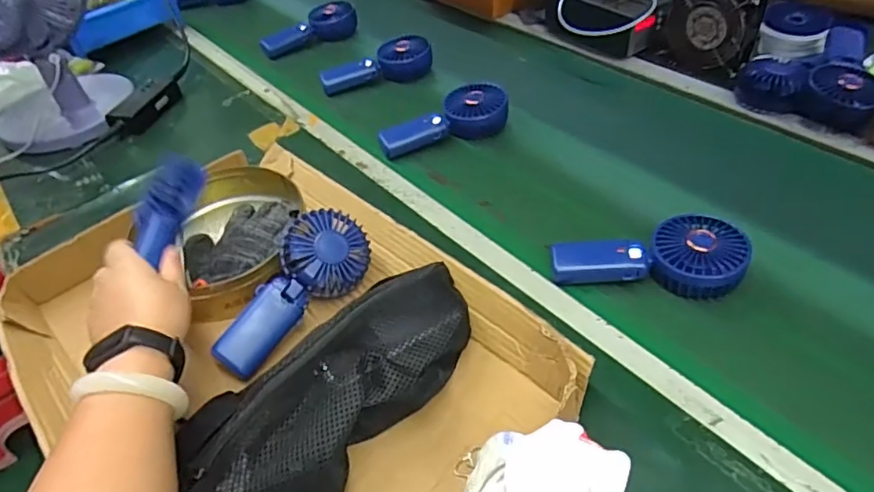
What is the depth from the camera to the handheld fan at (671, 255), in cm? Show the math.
Opposite edges: (550, 255), (752, 255)
Real span across the view ≈ 20.1 cm
Span in pixels = 752 - 550 = 202 px
Focal length ≈ 570 px
Distance from the camera = focal length × real span / span in pixels = 570 × 20.1 / 202 = 56.7 cm
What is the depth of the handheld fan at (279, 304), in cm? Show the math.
Opposite edges: (346, 213), (241, 380)
Real span across the view ≈ 19.1 cm
Span in pixels = √((346 - 241)² + (380 - 213)²) = 197 px
Distance from the camera = focal length × real span / span in pixels = 570 × 19.1 / 197 = 55.3 cm
